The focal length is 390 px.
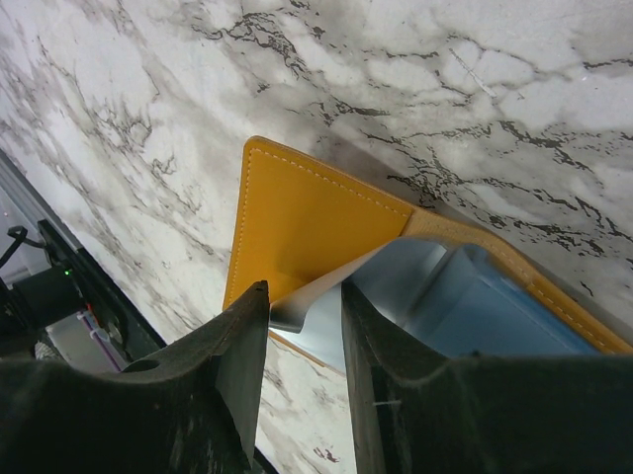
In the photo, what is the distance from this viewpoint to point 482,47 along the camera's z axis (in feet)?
0.332

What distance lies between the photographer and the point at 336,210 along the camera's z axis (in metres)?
0.131

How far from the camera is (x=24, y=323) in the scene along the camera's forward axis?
1.367 feet

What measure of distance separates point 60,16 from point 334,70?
8.80 inches

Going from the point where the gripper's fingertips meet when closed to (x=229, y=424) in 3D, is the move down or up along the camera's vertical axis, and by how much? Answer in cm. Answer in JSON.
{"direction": "down", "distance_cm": 2.1}

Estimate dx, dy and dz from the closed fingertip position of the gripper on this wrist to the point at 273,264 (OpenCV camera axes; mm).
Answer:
(-12, -10, 3)

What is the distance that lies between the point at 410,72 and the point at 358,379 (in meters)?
0.089

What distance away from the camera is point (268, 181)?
13.1 centimetres

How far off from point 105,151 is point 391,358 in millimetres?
287

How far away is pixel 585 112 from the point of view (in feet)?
0.303

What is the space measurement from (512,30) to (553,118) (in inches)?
0.96

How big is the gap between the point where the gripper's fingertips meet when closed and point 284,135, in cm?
6.4

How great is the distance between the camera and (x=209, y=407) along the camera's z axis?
0.232ft

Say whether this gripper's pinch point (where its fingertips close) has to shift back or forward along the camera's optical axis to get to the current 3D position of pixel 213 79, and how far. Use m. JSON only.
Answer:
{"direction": "forward", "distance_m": 0.026}

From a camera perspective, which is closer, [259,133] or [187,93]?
[259,133]

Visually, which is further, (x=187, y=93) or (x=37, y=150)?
(x=37, y=150)

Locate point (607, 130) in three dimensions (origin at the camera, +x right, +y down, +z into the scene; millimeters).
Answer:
(69, -26, 91)

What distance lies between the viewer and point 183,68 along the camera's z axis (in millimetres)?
186

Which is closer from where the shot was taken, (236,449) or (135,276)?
(236,449)

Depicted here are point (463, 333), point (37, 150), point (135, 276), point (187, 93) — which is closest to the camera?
point (463, 333)

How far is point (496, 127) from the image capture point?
107mm

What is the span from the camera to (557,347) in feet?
0.352

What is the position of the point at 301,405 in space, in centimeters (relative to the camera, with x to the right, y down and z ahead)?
(-1.2, 10.5, 24.4)

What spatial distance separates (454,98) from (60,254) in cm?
52.5

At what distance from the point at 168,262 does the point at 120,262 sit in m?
0.107

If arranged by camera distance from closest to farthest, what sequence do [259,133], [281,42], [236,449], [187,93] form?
[236,449] → [281,42] → [259,133] → [187,93]

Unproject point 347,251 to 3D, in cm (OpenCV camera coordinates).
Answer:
(1.0, 0.4, 13.9)
